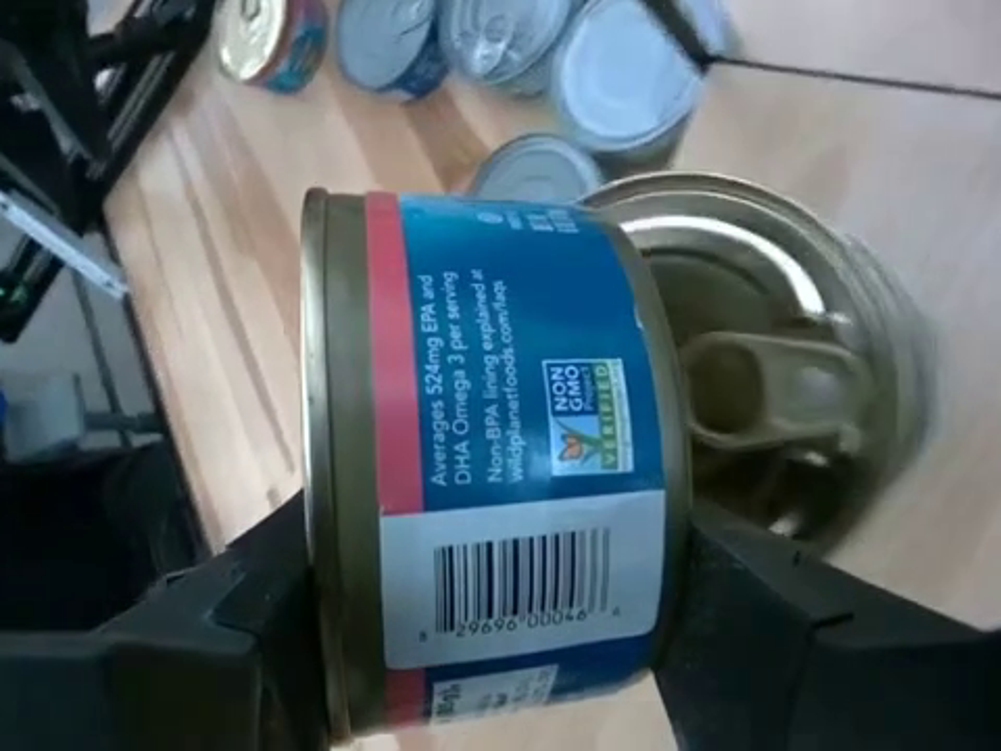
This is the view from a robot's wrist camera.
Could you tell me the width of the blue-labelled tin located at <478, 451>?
1.8 inches or so.
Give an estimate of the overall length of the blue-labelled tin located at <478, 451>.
Probably 2.6 inches.
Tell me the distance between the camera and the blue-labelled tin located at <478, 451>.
Depth: 3.0 inches.
